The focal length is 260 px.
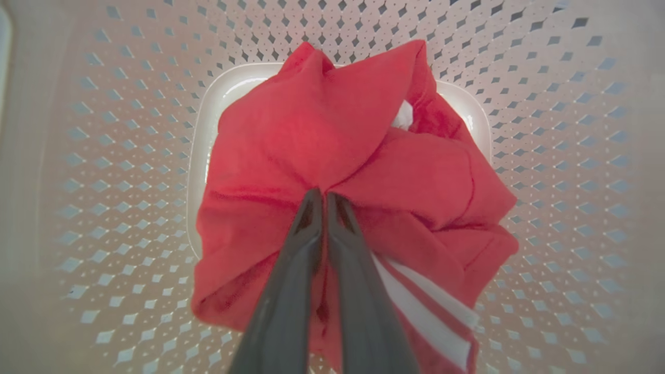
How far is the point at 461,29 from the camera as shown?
15.9 centimetres

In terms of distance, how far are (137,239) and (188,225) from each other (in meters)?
0.050

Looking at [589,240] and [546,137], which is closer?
[589,240]

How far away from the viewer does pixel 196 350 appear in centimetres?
15.1

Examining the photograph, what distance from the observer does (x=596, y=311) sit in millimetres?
124

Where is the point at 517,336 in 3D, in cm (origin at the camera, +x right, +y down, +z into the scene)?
(11.5, 9.6, 15.2)

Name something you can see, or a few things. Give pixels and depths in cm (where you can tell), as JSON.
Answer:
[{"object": "clothes", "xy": [322, 130]}, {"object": "basket", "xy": [103, 156], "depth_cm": 13.9}]

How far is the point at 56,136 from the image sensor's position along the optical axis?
11.5cm

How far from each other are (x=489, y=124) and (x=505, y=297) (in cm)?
13.5

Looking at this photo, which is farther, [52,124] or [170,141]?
[170,141]

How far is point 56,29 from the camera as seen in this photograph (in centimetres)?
10.8

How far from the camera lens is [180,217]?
7.92 inches

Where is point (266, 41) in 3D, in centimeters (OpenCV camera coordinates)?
(-4.9, -10.8, 19.5)

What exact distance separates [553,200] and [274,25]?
223mm

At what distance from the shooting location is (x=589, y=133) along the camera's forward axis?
0.460 feet

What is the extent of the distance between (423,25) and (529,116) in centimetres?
9.9

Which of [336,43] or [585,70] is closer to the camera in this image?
[585,70]

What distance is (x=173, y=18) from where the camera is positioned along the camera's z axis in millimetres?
155
